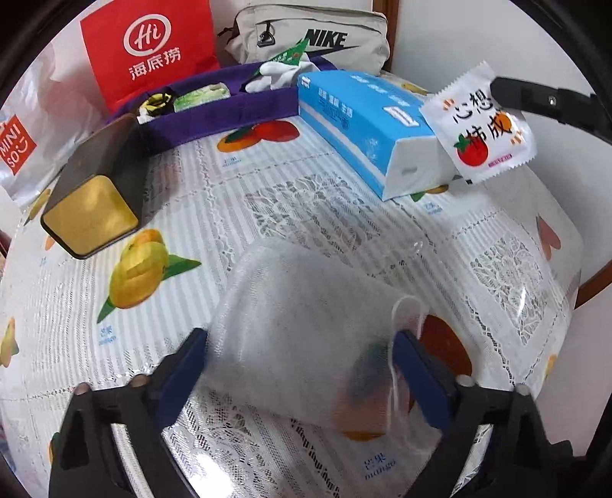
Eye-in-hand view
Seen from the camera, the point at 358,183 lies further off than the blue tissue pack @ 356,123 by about 31 mm.
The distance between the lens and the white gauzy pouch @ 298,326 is 120 mm.
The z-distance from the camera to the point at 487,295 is 126 mm.
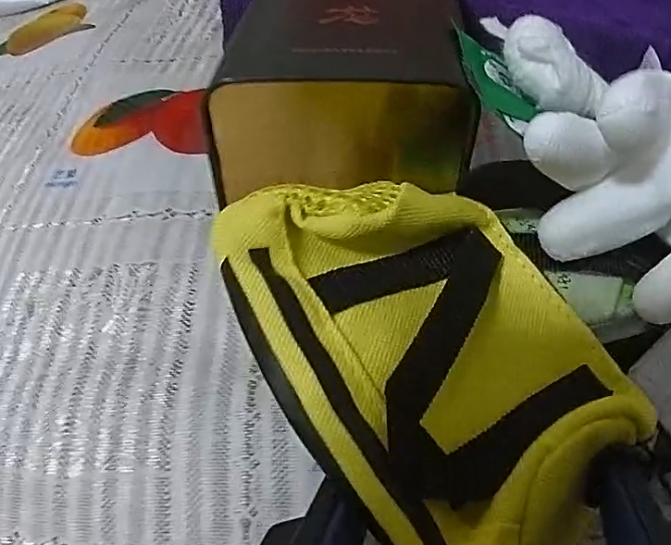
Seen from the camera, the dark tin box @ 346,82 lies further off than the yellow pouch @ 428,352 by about 36 mm.
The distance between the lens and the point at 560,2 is 332 mm.
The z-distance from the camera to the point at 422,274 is 126 mm.
